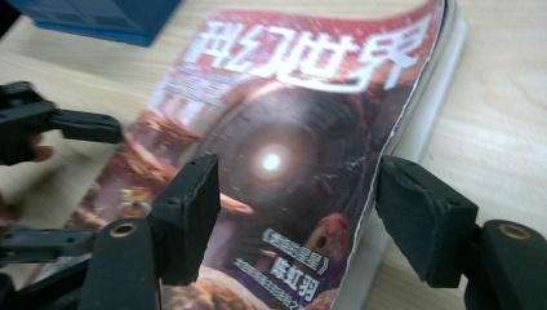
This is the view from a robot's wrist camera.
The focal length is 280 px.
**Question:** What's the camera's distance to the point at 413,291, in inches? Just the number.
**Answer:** 4.4

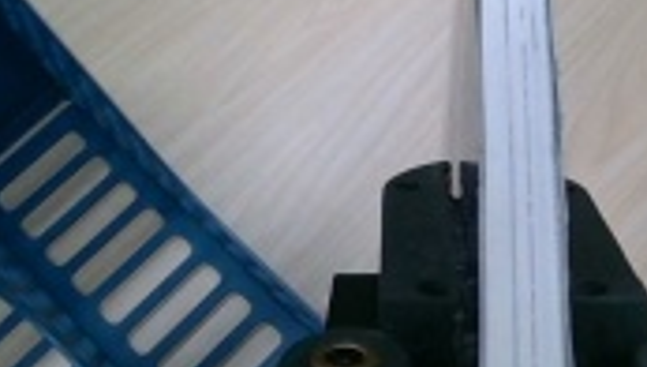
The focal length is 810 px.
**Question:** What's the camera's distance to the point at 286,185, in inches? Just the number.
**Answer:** 18.2

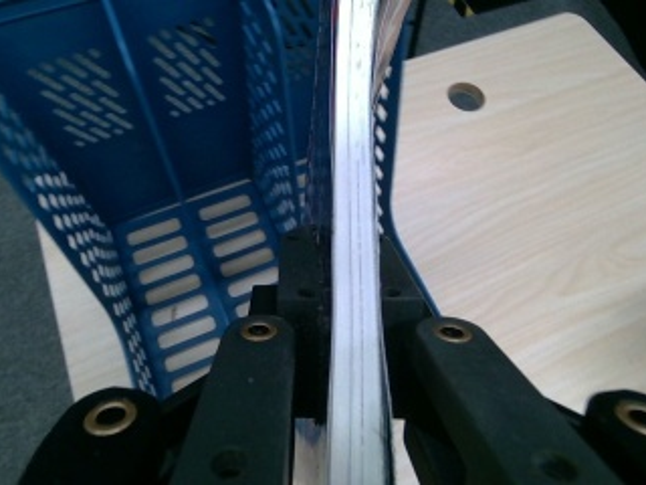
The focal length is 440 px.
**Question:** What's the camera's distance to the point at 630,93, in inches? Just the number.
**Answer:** 24.5

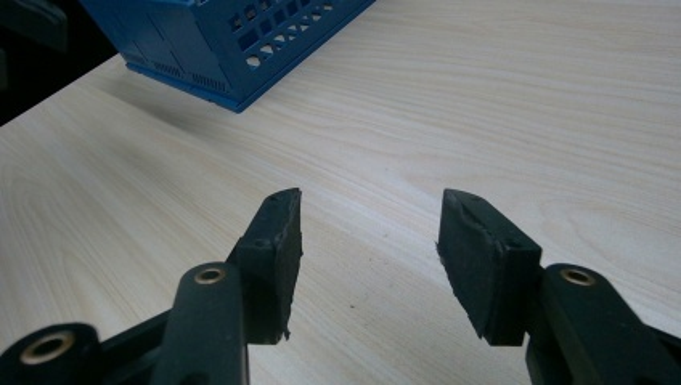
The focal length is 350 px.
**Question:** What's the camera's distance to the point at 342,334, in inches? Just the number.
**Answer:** 6.6

